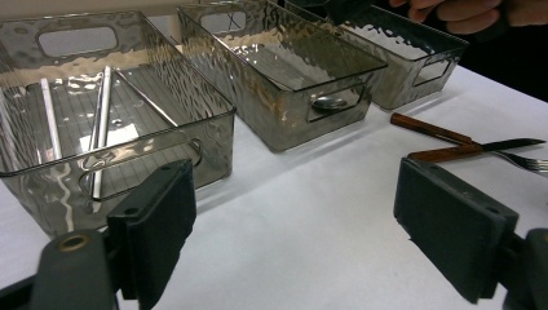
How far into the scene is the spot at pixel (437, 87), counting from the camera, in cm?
43.3

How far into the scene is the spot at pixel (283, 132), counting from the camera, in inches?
11.2

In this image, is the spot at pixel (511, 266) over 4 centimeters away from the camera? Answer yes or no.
yes

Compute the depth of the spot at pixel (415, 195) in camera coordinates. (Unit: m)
0.090

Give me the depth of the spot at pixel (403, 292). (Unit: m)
0.207

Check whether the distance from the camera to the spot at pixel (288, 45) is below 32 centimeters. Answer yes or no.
no

